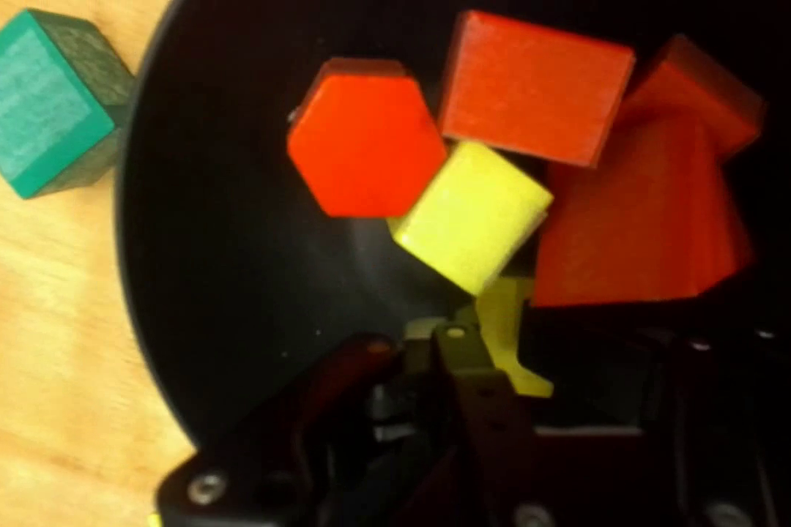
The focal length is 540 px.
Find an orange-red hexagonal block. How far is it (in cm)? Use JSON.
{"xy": [372, 149], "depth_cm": 12.8}
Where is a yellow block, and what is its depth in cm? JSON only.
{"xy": [474, 216], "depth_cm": 13.7}
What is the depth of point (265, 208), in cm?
15.3
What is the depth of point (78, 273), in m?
0.20
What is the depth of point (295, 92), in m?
0.14
